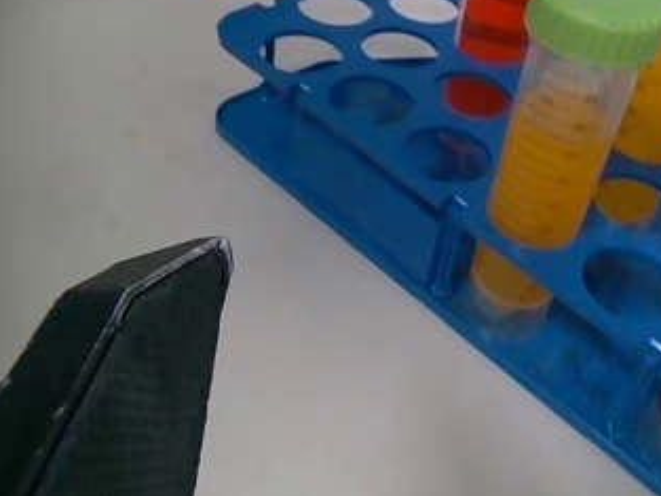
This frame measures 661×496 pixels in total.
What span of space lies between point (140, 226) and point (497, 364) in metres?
0.125

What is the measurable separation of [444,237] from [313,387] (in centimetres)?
5.8

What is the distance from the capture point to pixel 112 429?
0.232 feet

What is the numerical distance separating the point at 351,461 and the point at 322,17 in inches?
7.36

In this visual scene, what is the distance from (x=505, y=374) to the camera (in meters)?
0.257

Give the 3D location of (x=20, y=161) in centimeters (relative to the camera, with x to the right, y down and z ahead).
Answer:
(-10.6, -3.1, 30.5)

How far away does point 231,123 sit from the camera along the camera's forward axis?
0.324 metres

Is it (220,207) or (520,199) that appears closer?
(520,199)

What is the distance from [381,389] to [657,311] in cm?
8.3

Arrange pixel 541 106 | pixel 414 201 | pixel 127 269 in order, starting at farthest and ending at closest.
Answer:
pixel 414 201 → pixel 541 106 → pixel 127 269

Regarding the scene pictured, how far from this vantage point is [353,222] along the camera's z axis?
0.287m

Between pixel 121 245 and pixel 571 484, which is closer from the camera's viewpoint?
pixel 571 484

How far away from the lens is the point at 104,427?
0.069 meters

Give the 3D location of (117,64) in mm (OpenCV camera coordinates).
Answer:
(-85, -75, 349)

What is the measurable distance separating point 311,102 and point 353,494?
0.121 metres

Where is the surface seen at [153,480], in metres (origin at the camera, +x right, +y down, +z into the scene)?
(-0.016, 0.021, 0.079)

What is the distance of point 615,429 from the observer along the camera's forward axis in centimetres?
23.3

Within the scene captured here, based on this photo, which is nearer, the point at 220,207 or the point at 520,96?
the point at 520,96

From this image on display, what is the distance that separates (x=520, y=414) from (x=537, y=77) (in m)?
0.102

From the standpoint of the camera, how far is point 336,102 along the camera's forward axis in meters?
0.281

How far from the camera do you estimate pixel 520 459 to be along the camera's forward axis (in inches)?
9.29

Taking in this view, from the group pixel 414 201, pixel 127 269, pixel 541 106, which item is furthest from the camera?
pixel 414 201

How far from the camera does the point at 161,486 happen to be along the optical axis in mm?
81
